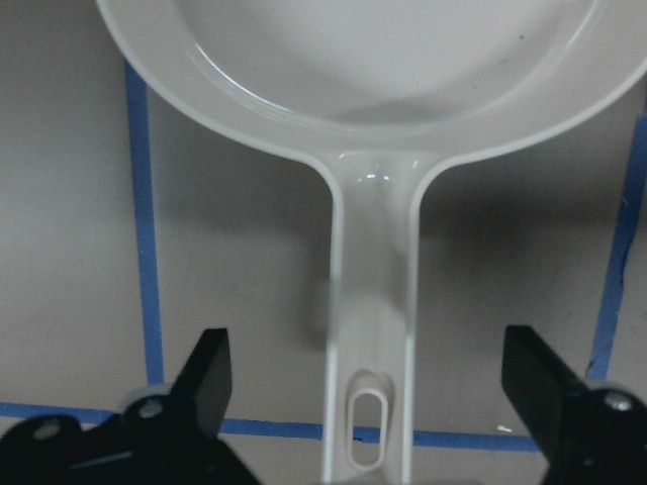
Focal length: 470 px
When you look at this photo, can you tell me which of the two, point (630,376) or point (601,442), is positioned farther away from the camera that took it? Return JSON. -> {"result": "point (630,376)"}
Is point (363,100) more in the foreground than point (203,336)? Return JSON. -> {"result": false}
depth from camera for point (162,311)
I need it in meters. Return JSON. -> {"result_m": 0.248}
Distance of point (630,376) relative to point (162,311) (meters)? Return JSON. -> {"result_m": 0.247}
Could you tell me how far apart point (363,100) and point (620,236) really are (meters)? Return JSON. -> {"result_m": 0.143}
